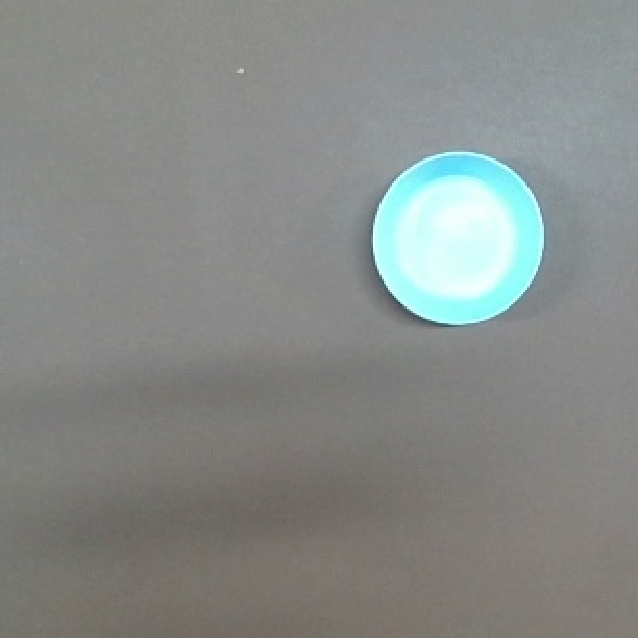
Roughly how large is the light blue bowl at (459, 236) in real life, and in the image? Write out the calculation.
Physical span ≈ 12.3 cm
Opposite edges: (458, 153), (458, 324)
Span in the image = 324 − 153 = 171 px
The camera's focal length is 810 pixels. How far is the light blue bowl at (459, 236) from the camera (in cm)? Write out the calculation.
Depth = focal length × physical span / span in the image = 810 × 12.3 / 171 = 58.3 cm
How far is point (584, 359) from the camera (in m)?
0.62
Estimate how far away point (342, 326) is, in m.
0.62
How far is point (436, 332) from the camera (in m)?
0.62
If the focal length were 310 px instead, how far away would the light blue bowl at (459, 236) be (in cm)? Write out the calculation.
Depth = focal length × physical span / span in the image = 310 × 12.3 / 171 = 22.3 cm
